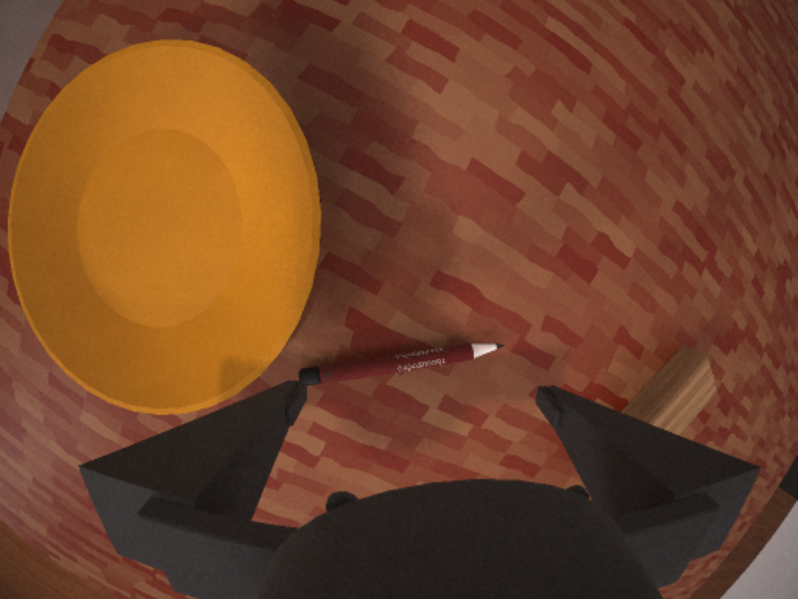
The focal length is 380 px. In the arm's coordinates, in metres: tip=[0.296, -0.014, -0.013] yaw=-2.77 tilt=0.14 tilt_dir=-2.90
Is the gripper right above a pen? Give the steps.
Pen: pixel (393, 364)
Going straight down, the gripper lands at: (411, 366)
Gap right in the image ≈ -0.008 m
Gap up in the image ≈ 0.001 m
Image right, in the arm's axes = (cos(yaw), sin(yaw)) = (cos(-2.77), sin(-2.77)) = (-0.932, -0.363)
Image up, in the arm's axes = (-sin(yaw), cos(yaw)) = (0.363, -0.932)
Move = gap right × image right + gap up × image up = -0.008 × (-0.932, -0.363) + 0.001 × (0.363, -0.932) = (0.008, 0.002) m
Goal = tip + move = (0.296, -0.014) + (0.008, 0.002) = (0.304, -0.012) m
Length of the move = √(0.008² + 0.002²) = 0.008 m
Lined up (within 0.02 m)? 0.008 < 0.02, so yes
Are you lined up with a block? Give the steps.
Block: pixel (675, 392)
Going straight down, the gripper lands at: (411, 366)
Gap right in the image ≈ 0.155 m
Gap up in the image ≈ -0.022 m
Image right, in the arm's axes = (cos(yaw), sin(yaw)) = (cos(-2.77), sin(-2.77)) = (-0.932, -0.363)
Image up, in the arm's axes = (-sin(yaw), cos(yaw)) = (0.363, -0.932)
Move = gap right × image right + gap up × image up = 0.155 × (-0.932, -0.363) + (-0.022) × (0.363, -0.932) = (-0.152, -0.036) m
Goal = tip + move = (0.296, -0.014) + (-0.152, -0.036) = (0.144, -0.050) m
Length of the move = √((-0.152)² + (-0.036)²) = 0.156 m
Lined up (within 0.02 m)? 0.156 ≥ 0.02, so no
